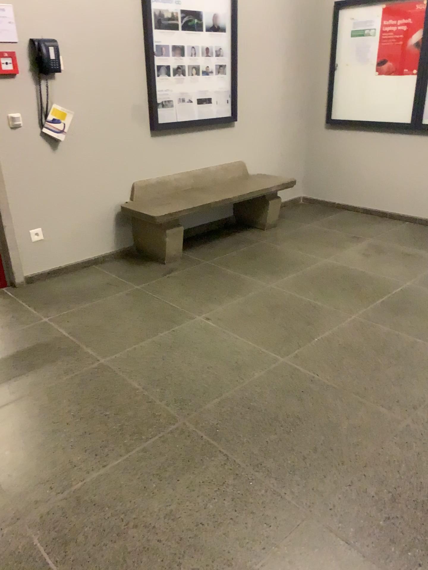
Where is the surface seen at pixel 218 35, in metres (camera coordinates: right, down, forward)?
(0.05, -2.11, 4.11)

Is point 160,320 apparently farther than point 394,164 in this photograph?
No

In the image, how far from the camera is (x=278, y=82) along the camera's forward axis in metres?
4.70

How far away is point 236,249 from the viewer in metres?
4.11

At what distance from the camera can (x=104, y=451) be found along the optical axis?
1.90 metres

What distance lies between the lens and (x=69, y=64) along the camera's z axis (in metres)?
3.30

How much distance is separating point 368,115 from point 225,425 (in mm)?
3729

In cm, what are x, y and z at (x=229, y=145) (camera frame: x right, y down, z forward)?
(16, -129, 455)

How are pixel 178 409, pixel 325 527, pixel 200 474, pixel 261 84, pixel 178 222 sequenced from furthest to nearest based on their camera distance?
1. pixel 261 84
2. pixel 178 222
3. pixel 178 409
4. pixel 200 474
5. pixel 325 527

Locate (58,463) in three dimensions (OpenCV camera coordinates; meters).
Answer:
(-0.61, 0.72, 1.85)

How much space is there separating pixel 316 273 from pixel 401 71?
2188 mm

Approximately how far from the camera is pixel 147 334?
2787 millimetres

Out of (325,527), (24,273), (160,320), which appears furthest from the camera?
(24,273)

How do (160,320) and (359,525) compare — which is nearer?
(359,525)

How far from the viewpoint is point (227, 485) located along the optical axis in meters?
1.74

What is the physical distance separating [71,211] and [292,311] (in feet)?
6.06

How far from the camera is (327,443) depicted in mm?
1927

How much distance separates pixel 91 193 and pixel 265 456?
2.57 meters

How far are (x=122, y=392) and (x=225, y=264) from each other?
1735 mm

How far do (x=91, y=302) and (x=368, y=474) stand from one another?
2079 mm

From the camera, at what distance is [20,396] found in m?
2.25

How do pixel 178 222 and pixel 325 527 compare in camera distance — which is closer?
pixel 325 527

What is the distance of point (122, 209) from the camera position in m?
3.88
